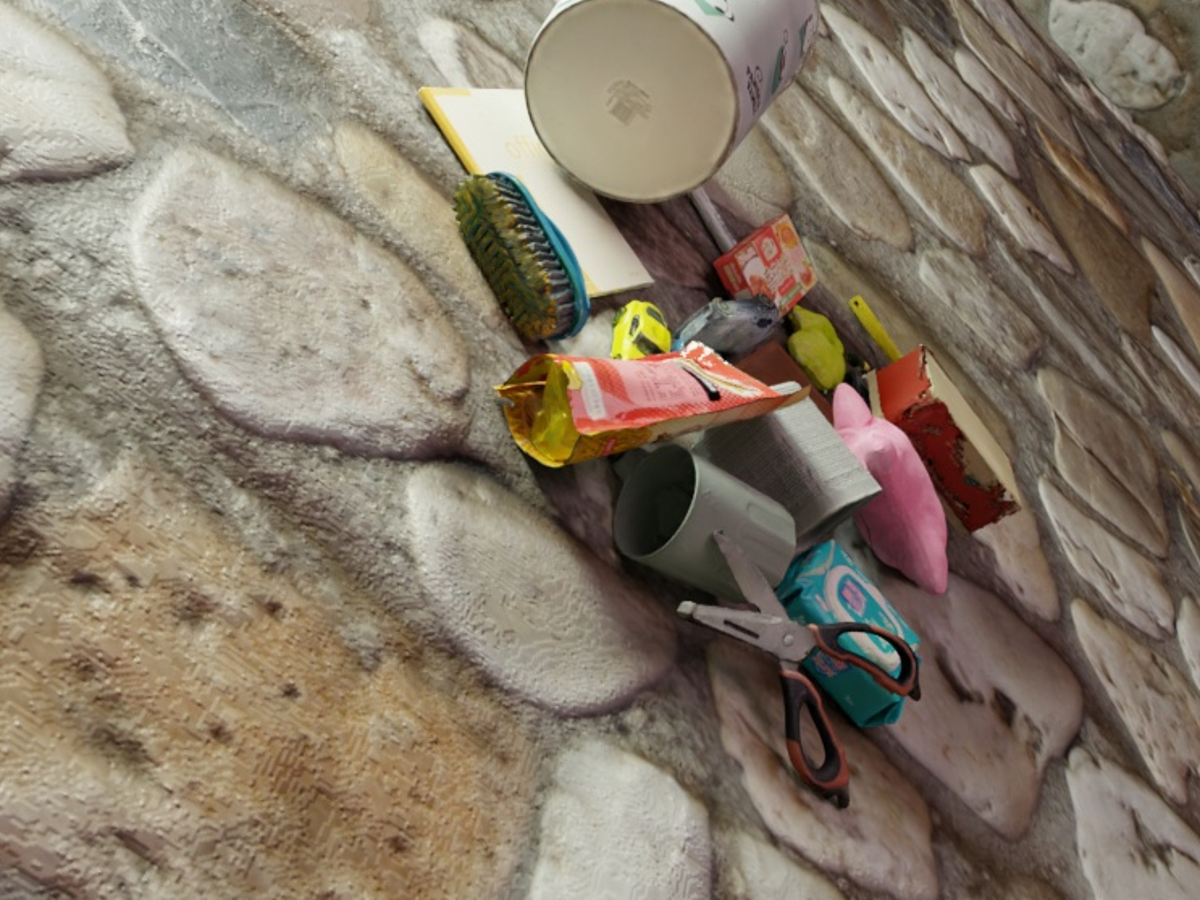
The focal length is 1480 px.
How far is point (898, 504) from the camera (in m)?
1.216
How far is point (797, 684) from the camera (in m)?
1.009
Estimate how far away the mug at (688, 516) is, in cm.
104.9
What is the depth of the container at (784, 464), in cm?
115.1
